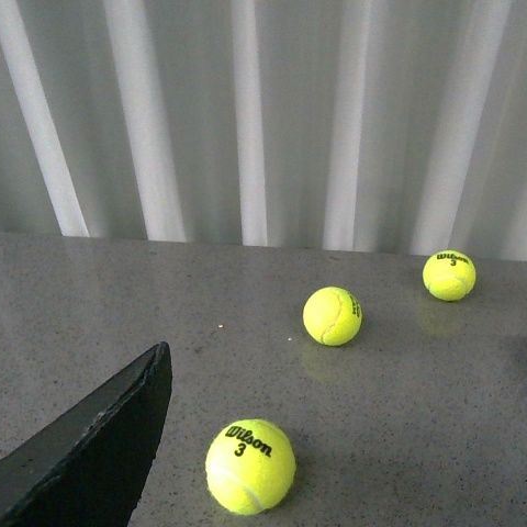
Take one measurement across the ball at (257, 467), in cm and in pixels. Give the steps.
Physical size ~ 6.7 cm
Endpoints: (205, 467), (295, 467)
Apparent size = 295 - 205 = 90 px
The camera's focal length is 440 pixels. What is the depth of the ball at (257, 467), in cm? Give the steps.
Distance = focal length * physical size / apparent size = 440 * 6.7 / 90 = 32.8 cm
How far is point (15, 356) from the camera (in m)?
0.467
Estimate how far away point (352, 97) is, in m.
0.579
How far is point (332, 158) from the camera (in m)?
0.638
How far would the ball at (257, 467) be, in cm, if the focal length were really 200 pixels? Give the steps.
Distance = focal length * physical size / apparent size = 200 * 6.7 / 90 = 14.9 cm
